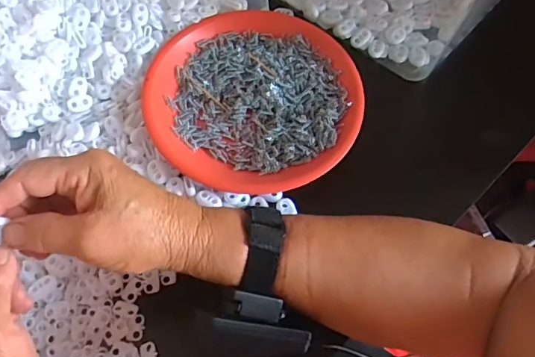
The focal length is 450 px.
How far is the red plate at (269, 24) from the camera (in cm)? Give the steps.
Edge pixels: (141, 102), (365, 102)
Physical size ~ 20.8 cm
Size in pixels = 365 - 141 = 224 px
Distance = focal length * physical size / size in pixels = 450 * 20.8 / 224 = 41.8 cm
